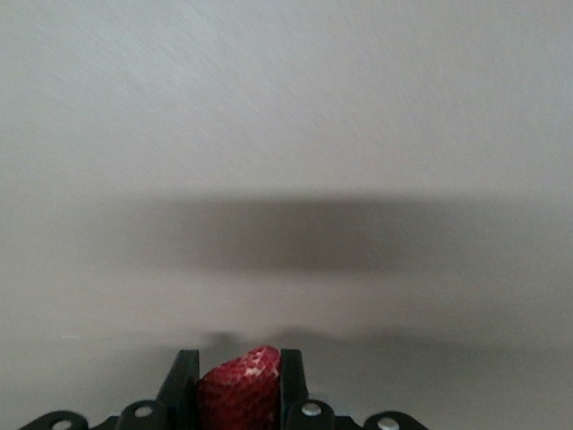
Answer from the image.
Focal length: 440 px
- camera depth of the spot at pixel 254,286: 17.6 cm
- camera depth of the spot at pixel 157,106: 16.3 cm
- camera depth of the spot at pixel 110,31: 15.8 cm
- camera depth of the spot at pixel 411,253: 17.6 cm
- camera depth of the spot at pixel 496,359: 18.4 cm
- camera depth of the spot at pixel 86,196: 16.8 cm
